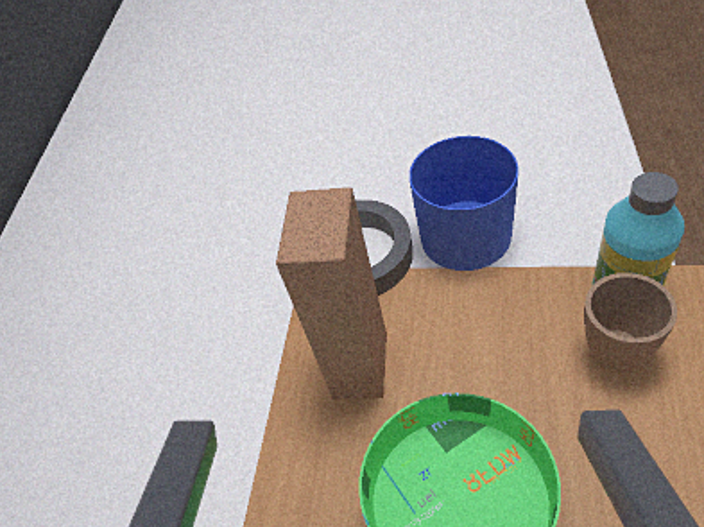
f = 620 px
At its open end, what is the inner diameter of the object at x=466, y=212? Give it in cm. 8.8 centimeters
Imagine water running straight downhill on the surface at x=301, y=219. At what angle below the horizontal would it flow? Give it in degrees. 0°
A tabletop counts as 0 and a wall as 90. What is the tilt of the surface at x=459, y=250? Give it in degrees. 87°
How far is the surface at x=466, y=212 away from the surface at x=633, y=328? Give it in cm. 16.0 centimeters
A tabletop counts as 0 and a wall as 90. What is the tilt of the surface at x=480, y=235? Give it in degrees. 87°
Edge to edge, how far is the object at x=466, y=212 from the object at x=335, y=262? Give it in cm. 8.4 centimeters
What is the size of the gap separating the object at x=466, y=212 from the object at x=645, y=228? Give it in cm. 7.7 centimeters
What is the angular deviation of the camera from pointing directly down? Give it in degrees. 41°
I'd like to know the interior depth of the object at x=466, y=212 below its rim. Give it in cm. 7.7 centimeters
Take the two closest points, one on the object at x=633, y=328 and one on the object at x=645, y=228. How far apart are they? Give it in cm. 0.5 centimeters
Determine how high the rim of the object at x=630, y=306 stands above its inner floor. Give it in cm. 5.7 centimeters
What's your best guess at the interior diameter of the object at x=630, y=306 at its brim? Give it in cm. 5.4 centimeters
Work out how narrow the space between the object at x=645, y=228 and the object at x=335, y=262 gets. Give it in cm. 17.9 centimeters
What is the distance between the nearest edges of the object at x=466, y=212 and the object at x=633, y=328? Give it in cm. 9.9 centimeters
